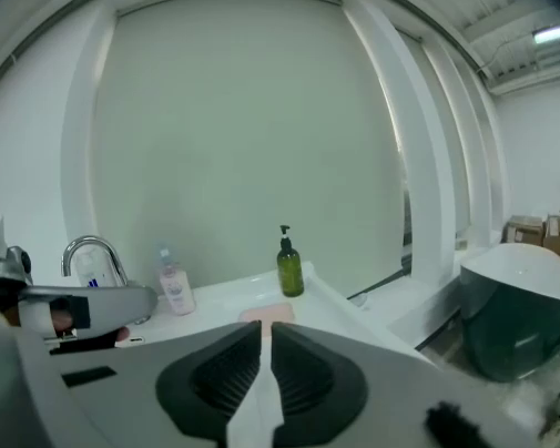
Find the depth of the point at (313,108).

around 27.0 in

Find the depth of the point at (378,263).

around 34.0 in

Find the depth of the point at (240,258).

around 24.8 in

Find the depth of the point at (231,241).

around 24.3 in

